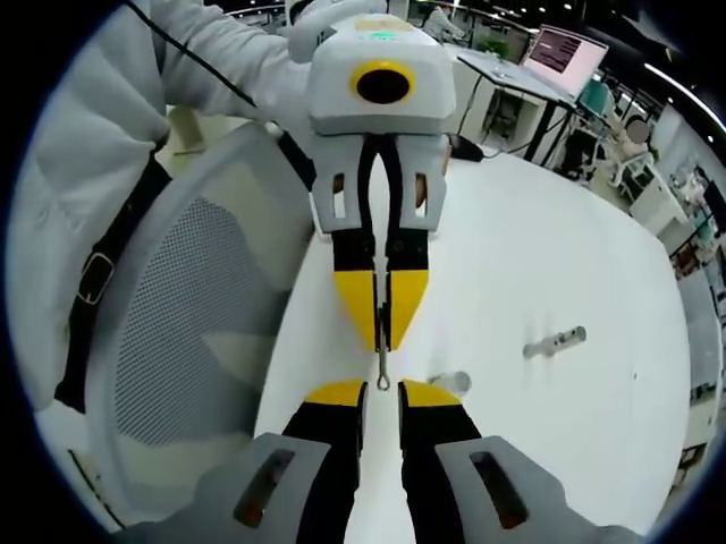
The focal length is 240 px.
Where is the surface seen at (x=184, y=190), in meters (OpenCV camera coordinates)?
(-0.176, -0.079, 0.160)

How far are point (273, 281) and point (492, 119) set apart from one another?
2.447 m

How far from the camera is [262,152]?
0.753 ft

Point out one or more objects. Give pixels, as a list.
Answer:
- cotter pin [385, 365]

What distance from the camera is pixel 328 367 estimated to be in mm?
227

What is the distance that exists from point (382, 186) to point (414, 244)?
259mm

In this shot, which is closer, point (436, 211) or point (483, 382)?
point (436, 211)

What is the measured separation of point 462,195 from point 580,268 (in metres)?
0.246

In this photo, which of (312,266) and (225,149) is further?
(312,266)

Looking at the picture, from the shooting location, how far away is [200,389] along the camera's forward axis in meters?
0.173

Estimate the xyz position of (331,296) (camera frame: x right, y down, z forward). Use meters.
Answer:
(-0.047, 0.023, 0.264)

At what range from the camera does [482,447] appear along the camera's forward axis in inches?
1.94

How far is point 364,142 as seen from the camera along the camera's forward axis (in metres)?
0.123

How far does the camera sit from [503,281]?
28.0 cm

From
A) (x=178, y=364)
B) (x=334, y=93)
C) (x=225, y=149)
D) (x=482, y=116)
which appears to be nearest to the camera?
(x=334, y=93)

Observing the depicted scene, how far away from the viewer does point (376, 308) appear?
0.410 feet

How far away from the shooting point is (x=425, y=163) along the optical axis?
0.122m

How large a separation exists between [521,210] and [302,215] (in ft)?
1.158
